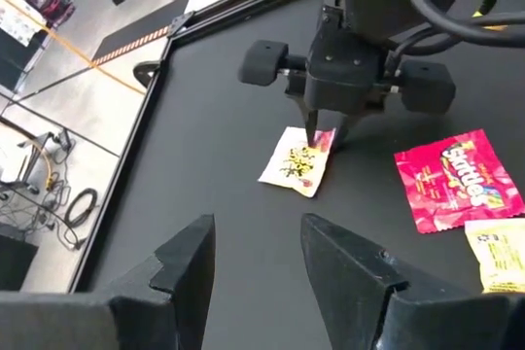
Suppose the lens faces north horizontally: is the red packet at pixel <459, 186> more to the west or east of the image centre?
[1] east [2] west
[1]

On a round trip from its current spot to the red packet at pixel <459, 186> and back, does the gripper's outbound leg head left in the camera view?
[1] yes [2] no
[2]

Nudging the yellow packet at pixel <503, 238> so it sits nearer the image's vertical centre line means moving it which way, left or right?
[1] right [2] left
[2]

